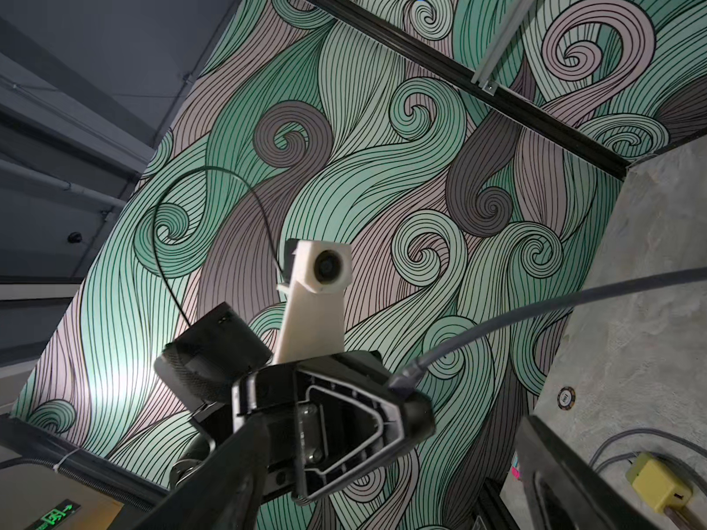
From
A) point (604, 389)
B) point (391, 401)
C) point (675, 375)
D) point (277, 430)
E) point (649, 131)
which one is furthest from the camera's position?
point (649, 131)

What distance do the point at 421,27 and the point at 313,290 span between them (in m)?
0.639

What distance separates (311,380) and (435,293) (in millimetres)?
509

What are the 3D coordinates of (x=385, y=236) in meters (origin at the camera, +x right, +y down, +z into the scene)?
(0.074, -0.057, 0.641)

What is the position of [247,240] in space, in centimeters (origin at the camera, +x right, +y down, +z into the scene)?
(-21.8, -4.9, 65.7)

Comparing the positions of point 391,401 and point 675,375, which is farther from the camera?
point 675,375

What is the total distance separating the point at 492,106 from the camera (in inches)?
24.79

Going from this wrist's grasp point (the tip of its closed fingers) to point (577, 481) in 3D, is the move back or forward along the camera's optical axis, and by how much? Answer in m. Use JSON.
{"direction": "back", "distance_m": 0.032}

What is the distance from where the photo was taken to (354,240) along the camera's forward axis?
0.644 m

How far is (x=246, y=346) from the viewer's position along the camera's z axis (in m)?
0.244

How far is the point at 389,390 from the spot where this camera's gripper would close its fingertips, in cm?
3.6

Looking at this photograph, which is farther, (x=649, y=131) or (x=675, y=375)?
(x=649, y=131)

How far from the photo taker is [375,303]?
63.3 centimetres

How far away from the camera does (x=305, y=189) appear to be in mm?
657

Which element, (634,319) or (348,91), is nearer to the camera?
(634,319)

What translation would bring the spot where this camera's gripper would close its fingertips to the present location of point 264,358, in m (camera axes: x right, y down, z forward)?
(-0.082, 0.020, 0.154)

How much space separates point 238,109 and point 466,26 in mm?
490

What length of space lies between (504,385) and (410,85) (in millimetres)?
651

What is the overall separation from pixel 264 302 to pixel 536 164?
2.176 ft

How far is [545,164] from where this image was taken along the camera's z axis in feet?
2.069

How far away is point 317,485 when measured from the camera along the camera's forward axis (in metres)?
0.151

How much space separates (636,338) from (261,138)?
77.0 centimetres

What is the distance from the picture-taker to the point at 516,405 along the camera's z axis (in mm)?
604

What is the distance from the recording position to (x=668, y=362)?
1.159 feet

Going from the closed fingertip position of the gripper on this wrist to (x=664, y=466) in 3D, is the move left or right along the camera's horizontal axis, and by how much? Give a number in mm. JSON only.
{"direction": "right", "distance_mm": 344}

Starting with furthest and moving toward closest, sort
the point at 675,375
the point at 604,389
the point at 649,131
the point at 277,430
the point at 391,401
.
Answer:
the point at 649,131 → the point at 604,389 → the point at 675,375 → the point at 277,430 → the point at 391,401

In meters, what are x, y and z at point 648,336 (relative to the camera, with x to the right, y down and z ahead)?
(0.439, 0.100, 0.395)
